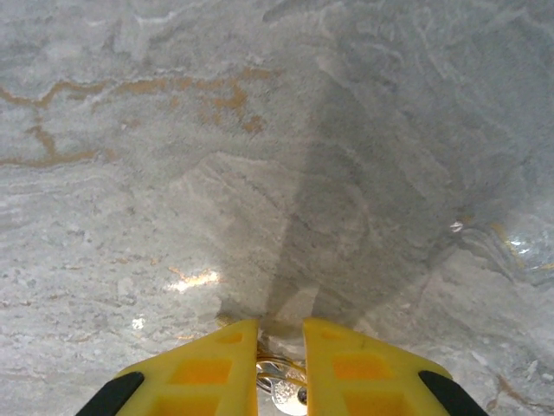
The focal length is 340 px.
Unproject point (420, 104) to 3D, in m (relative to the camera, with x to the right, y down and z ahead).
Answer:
(0.030, -0.022, 0.072)

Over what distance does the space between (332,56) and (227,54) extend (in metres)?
0.02

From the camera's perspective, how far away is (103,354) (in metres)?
0.11

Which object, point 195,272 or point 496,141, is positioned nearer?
point 496,141

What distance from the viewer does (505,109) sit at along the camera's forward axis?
70mm

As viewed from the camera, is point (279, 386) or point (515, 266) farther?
point (279, 386)

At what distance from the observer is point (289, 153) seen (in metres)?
0.08

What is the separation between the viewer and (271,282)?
0.300 ft

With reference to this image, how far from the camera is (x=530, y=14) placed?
64 millimetres

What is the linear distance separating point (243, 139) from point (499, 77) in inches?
2.18

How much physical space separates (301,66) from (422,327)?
73 mm

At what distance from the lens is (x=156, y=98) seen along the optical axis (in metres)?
0.08

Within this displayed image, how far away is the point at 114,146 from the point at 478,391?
0.12 metres

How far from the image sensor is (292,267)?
89 mm

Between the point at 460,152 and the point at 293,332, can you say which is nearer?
the point at 460,152

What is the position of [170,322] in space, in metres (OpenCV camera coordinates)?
(-0.032, 0.034, 0.101)

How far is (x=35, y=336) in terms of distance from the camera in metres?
0.11

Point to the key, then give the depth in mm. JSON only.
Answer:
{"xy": [282, 386], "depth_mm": 102}
